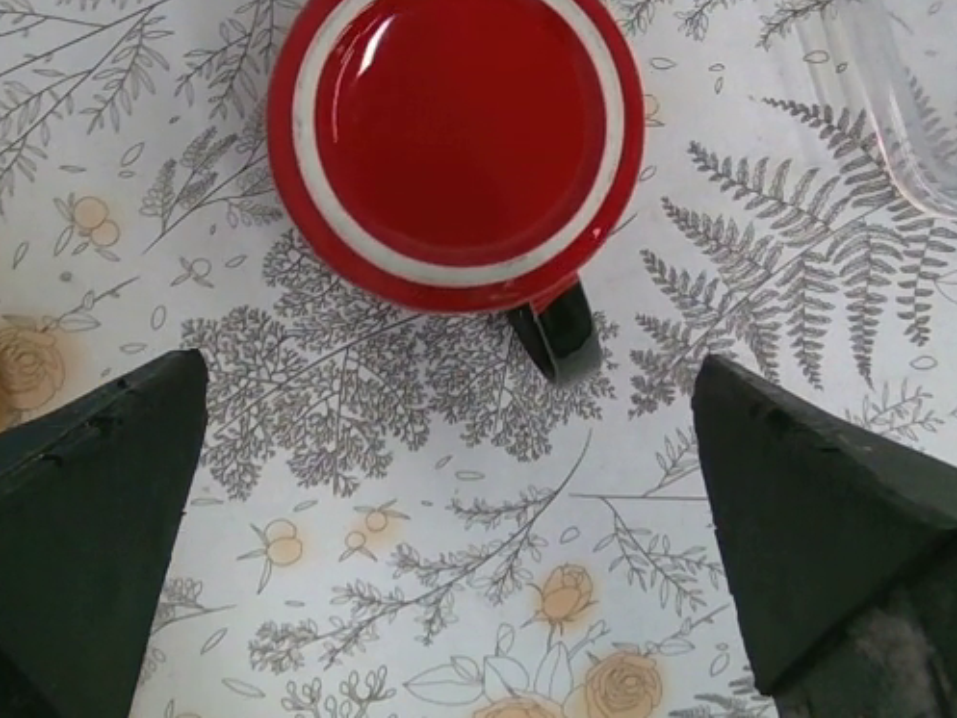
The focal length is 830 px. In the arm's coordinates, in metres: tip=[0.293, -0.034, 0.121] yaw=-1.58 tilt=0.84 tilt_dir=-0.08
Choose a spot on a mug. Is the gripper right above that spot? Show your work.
Mug: at (455, 110)
Where the gripper would land: (419, 311)
Error right in the picture ≈ 0.004 m
Error up in the picture ≈ 0.050 m
Picture right, in the arm's axes = (cos(yaw), sin(yaw)) = (cos(-1.58), sin(-1.58)) = (-0.009, -1.000)
Picture up, in the arm's axes = (-sin(yaw), cos(yaw)) = (1.000, -0.009)
Move = error right · picture right + error up · picture up = 0.004 · (-0.009, -1.000) + 0.050 · (1.000, -0.009) = (0.050, -0.004) m
Target = tip + move = (0.293, -0.034) + (0.050, -0.004) = (0.343, -0.038) m
Length of the move = √(0.050² + (-0.004)²) = 0.050 m
Lined up (within 0.02 m)? 0.050 ≥ 0.02, so no
